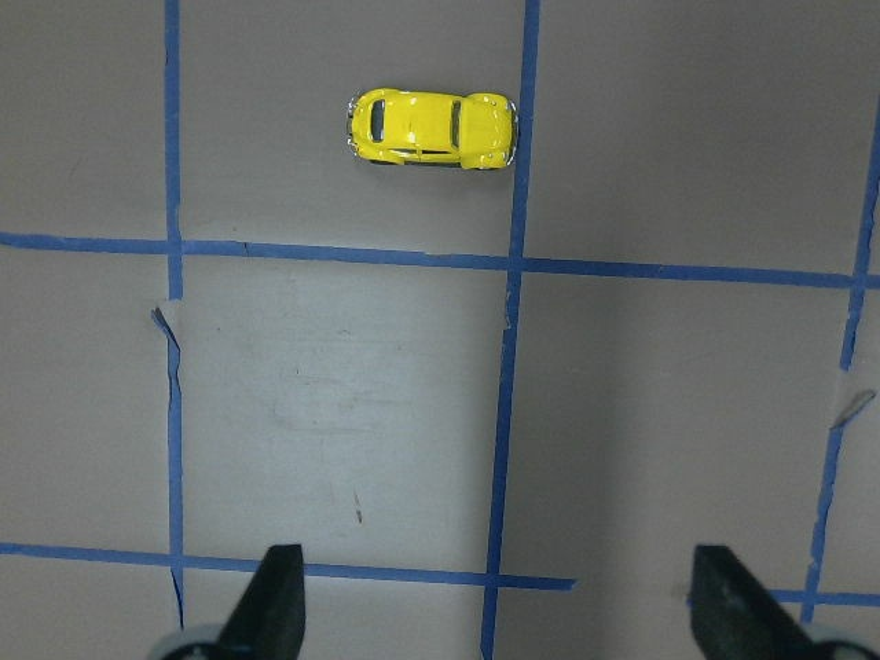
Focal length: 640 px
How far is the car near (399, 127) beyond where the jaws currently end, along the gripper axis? about 10.5 in
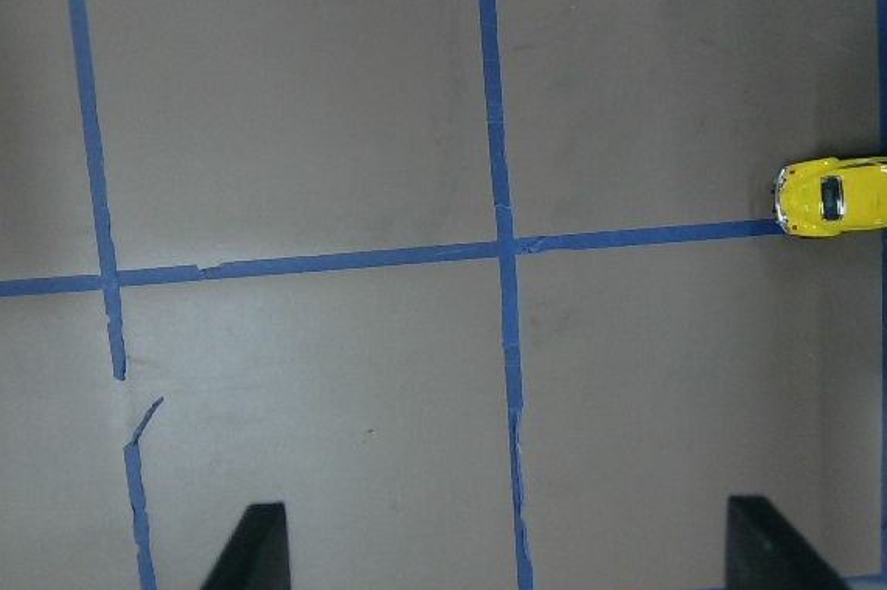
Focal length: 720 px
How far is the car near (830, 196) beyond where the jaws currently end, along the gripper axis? about 10.6 in
